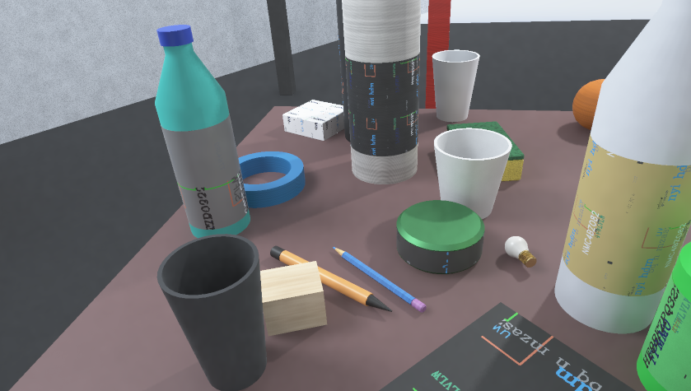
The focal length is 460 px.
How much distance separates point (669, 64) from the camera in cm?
27.1

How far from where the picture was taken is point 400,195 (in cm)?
56.4

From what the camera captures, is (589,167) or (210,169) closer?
(589,167)

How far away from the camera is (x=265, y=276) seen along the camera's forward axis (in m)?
0.392

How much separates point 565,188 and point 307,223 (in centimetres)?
31.1

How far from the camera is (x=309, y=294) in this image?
371 millimetres

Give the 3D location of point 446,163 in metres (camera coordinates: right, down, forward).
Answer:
(0.105, -0.033, 0.477)

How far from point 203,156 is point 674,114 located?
382 mm

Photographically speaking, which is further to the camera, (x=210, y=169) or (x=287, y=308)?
(x=210, y=169)

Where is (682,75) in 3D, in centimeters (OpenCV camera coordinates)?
(19.6, -7.0, 26.9)

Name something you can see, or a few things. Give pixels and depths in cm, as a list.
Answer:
- pencil (383, 281): 42.4 cm
- cup (221, 314): 29.2 cm
- box (315, 120): 70.9 cm

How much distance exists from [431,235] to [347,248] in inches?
3.70

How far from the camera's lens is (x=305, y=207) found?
55.3cm

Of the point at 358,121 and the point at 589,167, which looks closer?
the point at 589,167

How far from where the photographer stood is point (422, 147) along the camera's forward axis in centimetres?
67.3

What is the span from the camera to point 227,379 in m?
0.331

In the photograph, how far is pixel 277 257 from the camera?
46.3 cm

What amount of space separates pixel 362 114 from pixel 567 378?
350 millimetres
